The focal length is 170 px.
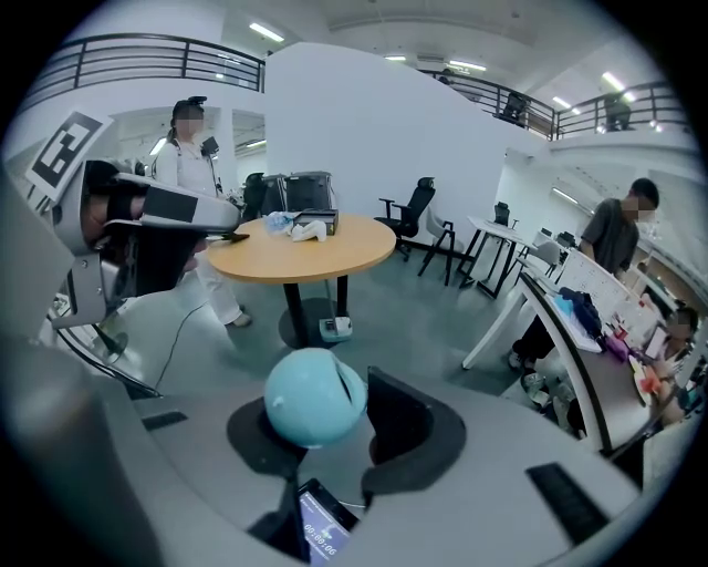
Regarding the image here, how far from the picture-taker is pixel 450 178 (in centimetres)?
183.4

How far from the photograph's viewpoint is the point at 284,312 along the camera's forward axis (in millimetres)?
1311

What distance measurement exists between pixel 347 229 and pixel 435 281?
1.41 meters

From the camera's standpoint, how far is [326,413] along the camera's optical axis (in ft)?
0.19

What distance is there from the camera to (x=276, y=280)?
459mm

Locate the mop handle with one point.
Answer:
[316, 397]

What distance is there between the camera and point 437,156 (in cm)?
174.5

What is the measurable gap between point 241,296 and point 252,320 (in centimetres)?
40.6

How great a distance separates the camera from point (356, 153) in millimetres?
2027

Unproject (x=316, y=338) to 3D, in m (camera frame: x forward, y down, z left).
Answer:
(1.142, 0.388, 0.262)

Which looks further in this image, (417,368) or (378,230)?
(417,368)

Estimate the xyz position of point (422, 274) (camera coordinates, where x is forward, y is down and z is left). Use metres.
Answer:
(1.958, -0.118, -0.835)

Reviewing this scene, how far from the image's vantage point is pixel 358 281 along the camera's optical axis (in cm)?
177.1

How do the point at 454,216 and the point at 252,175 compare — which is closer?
the point at 252,175

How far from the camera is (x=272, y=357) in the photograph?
99.6 centimetres

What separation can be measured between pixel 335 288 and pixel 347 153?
1975 mm

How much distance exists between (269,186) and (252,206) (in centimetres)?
51.6

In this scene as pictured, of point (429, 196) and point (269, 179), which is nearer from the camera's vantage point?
point (429, 196)
